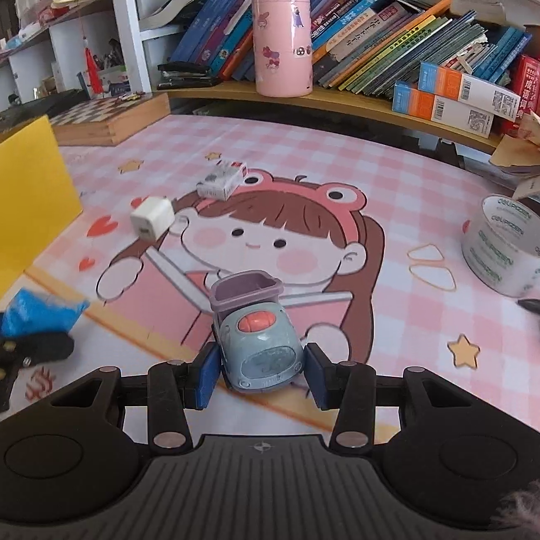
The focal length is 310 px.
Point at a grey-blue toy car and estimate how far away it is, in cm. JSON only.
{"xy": [258, 339], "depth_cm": 11.5}
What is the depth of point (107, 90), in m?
0.650
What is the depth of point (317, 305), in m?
0.194
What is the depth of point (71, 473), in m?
0.041
